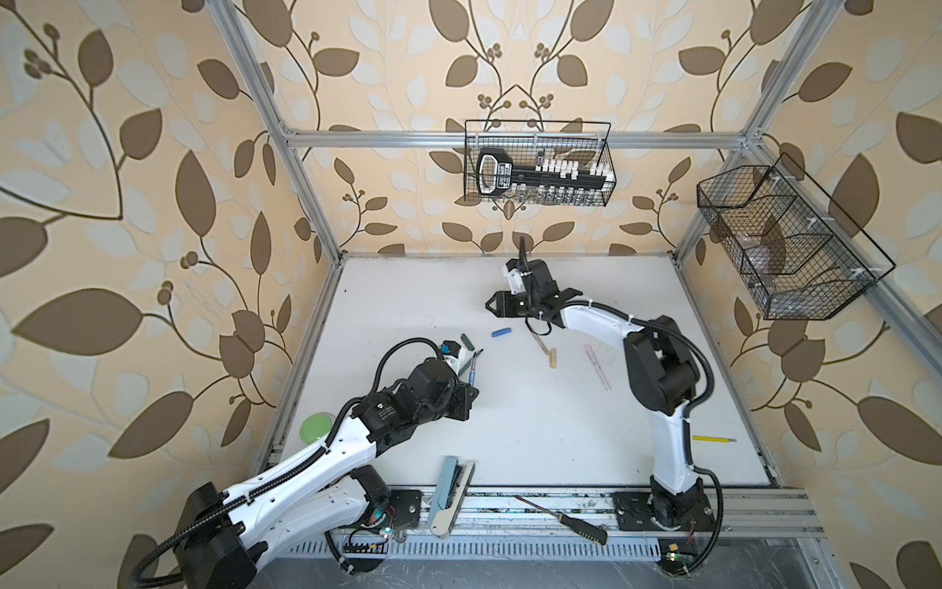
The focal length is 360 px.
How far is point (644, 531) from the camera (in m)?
0.731
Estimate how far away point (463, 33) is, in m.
0.773
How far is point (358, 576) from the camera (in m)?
0.681
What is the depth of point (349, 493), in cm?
62.0
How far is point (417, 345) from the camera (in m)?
0.737
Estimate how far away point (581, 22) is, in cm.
75.2
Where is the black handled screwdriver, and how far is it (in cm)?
(592, 533), 70.6 cm
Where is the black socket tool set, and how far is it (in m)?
(496, 172), 0.848 m
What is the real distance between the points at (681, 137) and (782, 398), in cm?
67.3
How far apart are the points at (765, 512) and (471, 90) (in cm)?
113.1
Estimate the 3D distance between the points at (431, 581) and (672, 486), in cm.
47.8
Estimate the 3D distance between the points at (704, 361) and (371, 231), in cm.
102.0
